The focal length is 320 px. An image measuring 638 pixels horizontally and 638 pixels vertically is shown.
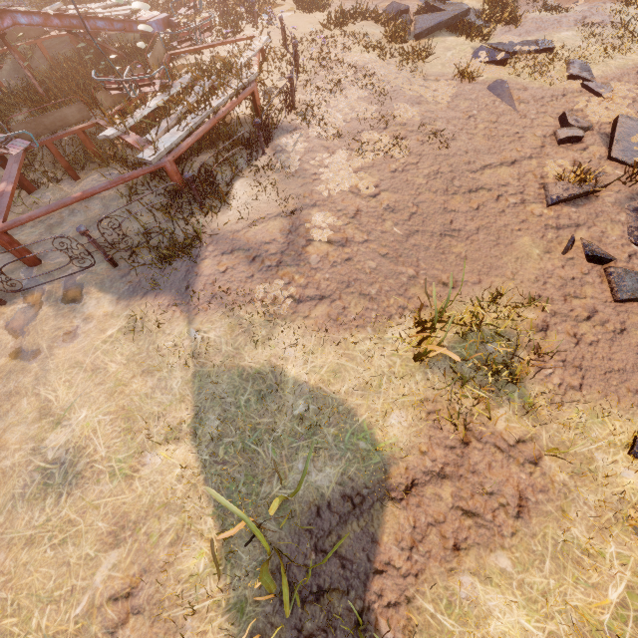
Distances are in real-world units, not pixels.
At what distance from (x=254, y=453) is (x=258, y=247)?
11.4 ft

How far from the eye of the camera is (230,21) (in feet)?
37.2

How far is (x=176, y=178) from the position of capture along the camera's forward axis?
6.53 meters

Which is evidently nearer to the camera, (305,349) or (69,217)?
(305,349)

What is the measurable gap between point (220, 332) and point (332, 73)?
8.43m

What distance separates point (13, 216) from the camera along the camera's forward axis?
7.18 metres

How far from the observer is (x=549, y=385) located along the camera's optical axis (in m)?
4.46

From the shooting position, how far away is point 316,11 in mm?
11805

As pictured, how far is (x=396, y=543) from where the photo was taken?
3.46 m

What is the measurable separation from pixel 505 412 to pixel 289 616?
3250mm

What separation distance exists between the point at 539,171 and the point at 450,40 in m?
6.90

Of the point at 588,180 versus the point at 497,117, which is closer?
the point at 588,180

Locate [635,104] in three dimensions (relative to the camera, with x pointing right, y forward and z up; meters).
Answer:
(7.72, 7.79, 5.24)

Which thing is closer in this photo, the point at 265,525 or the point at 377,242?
the point at 265,525

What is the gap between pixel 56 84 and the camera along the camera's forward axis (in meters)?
9.20

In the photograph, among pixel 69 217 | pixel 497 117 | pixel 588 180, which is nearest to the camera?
pixel 588 180

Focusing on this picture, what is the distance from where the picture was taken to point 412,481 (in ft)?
12.4

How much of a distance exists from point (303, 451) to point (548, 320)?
4227mm

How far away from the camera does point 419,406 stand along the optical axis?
438 cm

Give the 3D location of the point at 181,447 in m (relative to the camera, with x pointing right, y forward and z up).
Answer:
(-1.77, 4.11, -1.65)

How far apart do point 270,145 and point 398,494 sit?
7384 millimetres

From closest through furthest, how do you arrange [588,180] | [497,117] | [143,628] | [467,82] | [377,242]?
[143,628] → [377,242] → [588,180] → [497,117] → [467,82]

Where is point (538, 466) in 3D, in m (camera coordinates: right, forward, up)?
(2.68, 3.89, -1.79)
